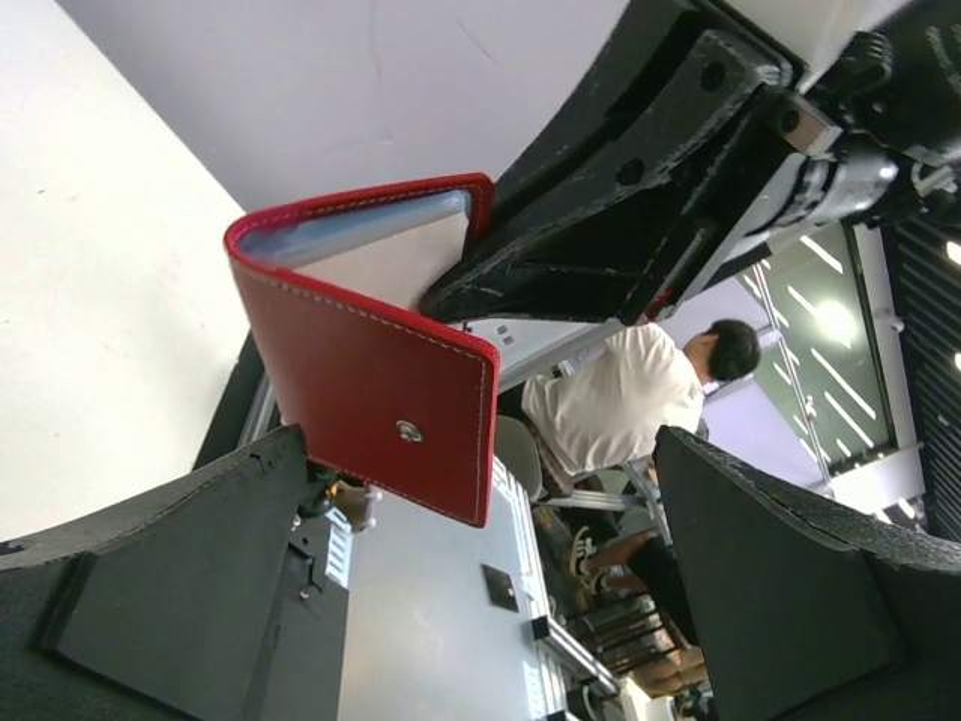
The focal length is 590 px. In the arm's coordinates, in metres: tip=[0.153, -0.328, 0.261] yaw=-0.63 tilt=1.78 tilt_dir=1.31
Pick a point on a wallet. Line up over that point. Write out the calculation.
Wallet: at (388, 389)
Where the gripper would land: left of the picture
Offset right in the picture ≈ -0.017 m, ignoring height (the point only appears right of the landing spot because of the viewpoint)
Offset up in the picture ≈ 0.016 m
Picture right, in the arm's axes = (cos(yaw), sin(yaw)) = (cos(-0.63), sin(-0.63)) = (0.808, -0.589)
Picture up, in the arm's axes = (-sin(yaw), cos(yaw)) = (0.589, 0.808)
Move = offset right × picture right + offset up × picture up = -0.017 × (0.808, -0.589) + 0.016 × (0.589, 0.808) = (-0.004, 0.023) m
Goal = tip + move = (0.153, -0.328) + (-0.004, 0.023) = (0.149, -0.305) m
Distance to move = √((-0.004)² + 0.023²) = 0.023 m
Lined up already (within 0.02 m)? 0.023 ≥ 0.02, so no
